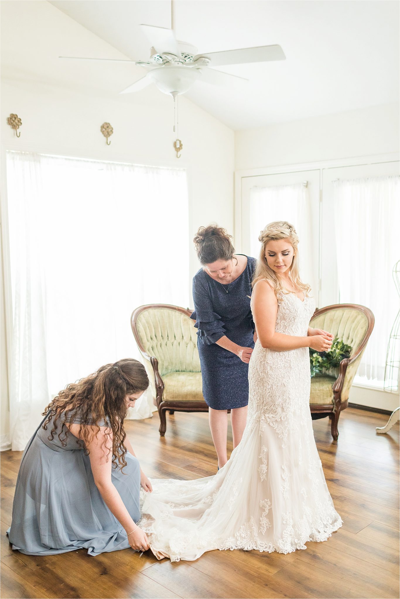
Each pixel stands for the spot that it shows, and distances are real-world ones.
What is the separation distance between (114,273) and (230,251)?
2148 millimetres

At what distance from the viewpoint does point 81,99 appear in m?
4.43

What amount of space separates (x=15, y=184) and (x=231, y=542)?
3.05 meters

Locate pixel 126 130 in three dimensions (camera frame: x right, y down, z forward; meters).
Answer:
(-0.68, -1.55, 4.81)

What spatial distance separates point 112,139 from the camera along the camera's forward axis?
470 cm

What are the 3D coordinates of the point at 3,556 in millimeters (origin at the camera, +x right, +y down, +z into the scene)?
(-962, 1262, 2559)

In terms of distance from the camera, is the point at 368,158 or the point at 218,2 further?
the point at 368,158

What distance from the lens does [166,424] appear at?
4.41m

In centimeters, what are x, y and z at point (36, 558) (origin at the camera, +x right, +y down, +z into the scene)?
(-80, 126, 254)

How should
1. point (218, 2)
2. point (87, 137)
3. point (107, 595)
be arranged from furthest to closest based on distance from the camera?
point (87, 137) → point (218, 2) → point (107, 595)

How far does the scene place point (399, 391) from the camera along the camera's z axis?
15.3ft

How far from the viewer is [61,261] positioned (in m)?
4.45

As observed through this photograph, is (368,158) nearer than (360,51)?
No

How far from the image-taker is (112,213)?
4793mm

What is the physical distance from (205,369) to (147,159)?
2.51m

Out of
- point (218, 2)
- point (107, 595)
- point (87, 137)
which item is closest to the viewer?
point (107, 595)

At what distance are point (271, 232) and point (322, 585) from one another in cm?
162

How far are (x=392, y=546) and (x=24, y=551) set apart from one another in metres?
1.84

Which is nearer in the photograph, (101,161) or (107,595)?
(107,595)

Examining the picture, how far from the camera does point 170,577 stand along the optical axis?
2391 mm

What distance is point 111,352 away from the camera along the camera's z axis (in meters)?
4.84

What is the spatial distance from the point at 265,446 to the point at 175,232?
308 centimetres

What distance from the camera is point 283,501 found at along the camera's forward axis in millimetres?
2557
